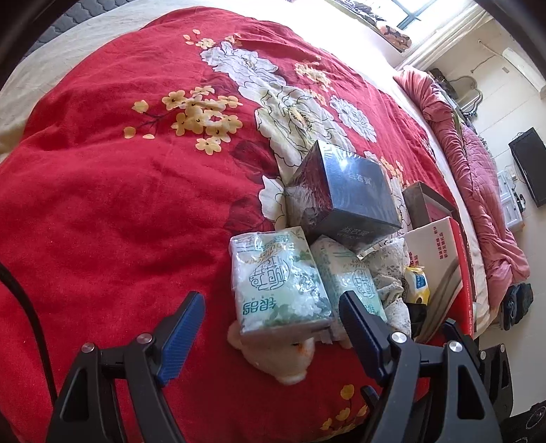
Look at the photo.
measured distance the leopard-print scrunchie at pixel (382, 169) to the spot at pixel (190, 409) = no leopard-print scrunchie visible
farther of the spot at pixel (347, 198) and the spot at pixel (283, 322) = the spot at pixel (347, 198)
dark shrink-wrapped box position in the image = (342, 191)
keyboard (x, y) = not in this picture
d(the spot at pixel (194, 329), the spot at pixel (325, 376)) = 12.0 cm
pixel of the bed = (100, 202)
